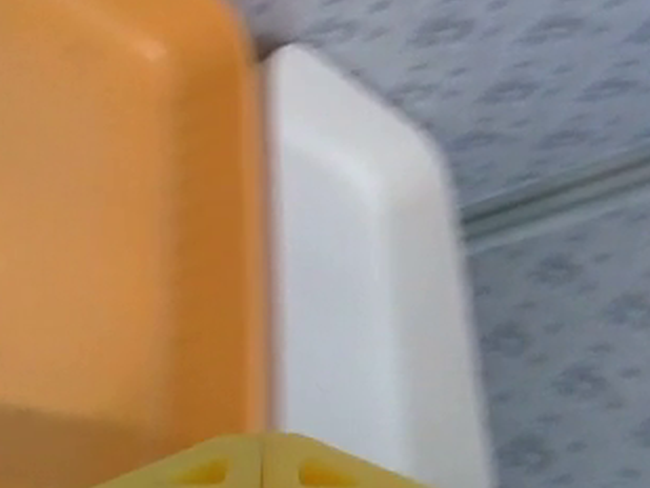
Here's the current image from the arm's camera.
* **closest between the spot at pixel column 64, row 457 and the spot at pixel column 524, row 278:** The spot at pixel column 64, row 457
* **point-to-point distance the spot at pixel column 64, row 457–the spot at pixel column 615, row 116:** 573 mm
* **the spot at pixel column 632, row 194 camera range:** 852 mm
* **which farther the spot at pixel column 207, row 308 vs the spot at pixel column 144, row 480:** The spot at pixel column 207, row 308
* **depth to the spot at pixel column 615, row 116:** 775 mm
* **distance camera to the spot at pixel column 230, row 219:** 525 mm
